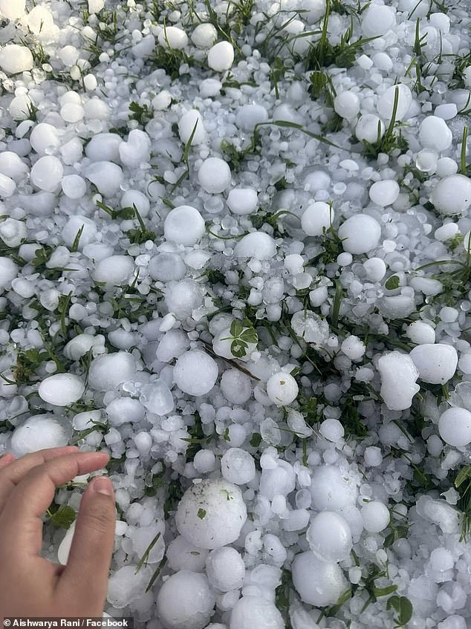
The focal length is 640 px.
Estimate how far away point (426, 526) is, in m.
0.35
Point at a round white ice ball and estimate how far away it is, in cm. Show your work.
Position in the image: (211, 513)
Edge pixels: (185, 537), (238, 489)
Size in the image = sqrt((238 - 185)**2 + (537 - 489)**2) = 72 px
Real size ~ 3.8 cm
Distance from the camera = focal length * real size / size in the image = 640 * 3.8 / 72 = 33.8 cm
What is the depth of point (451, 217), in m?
0.41
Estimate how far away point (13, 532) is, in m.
0.29
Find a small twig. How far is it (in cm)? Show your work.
Position in the image: (229, 361)
Edge pixels: (199, 339), (260, 381)
Size in the image = sqrt((260 - 199)**2 + (381 - 339)**2) = 74 px
Real size ~ 4.4 cm
Distance from the camera = focal length * real size / size in the image = 640 * 4.4 / 74 = 38.1 cm
